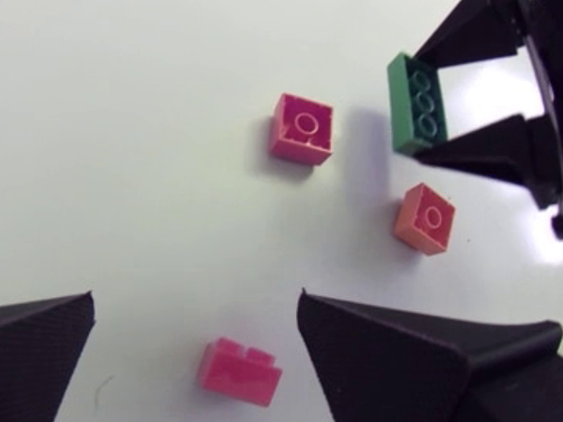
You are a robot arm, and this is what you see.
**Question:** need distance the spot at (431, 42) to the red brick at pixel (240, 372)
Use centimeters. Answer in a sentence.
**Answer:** My estimate is 20.9 cm.

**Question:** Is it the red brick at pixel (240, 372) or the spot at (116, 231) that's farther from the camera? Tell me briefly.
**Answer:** The spot at (116, 231).

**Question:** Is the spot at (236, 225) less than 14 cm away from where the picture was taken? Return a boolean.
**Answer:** false

